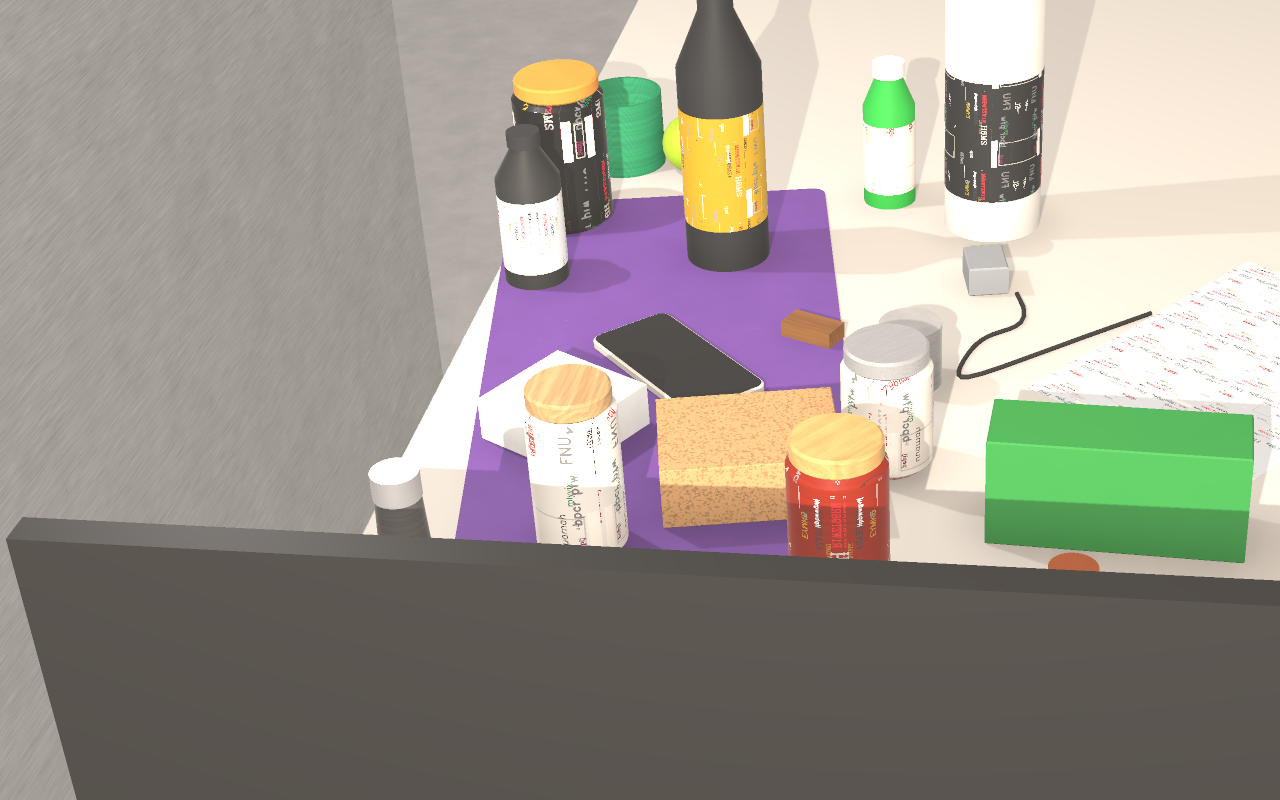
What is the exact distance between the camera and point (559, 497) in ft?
4.950

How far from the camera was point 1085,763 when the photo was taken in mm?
1026

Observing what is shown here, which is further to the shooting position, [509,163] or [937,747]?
[509,163]

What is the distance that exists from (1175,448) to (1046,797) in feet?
1.591

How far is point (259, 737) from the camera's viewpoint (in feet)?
3.674

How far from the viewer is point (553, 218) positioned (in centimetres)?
189.2

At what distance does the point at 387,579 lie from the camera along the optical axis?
104.8cm

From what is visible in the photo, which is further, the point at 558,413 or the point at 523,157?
the point at 523,157

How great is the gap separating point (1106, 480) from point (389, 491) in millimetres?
535

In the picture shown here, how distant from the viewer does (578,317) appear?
1868 millimetres

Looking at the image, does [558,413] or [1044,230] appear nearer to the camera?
[558,413]

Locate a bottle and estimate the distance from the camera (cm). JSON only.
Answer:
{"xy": [889, 137], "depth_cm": 197.4}

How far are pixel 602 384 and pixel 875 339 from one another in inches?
8.93

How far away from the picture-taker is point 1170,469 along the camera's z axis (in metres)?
1.466

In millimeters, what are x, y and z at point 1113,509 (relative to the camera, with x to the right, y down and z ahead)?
(334, 77, 1493)

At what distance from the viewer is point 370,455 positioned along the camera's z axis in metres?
2.683

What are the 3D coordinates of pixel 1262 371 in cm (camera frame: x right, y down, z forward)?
(50.4, -2.3, 171.2)

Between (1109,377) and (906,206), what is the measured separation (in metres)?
0.362

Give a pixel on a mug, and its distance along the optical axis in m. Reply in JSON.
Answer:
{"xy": [633, 126], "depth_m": 2.088}
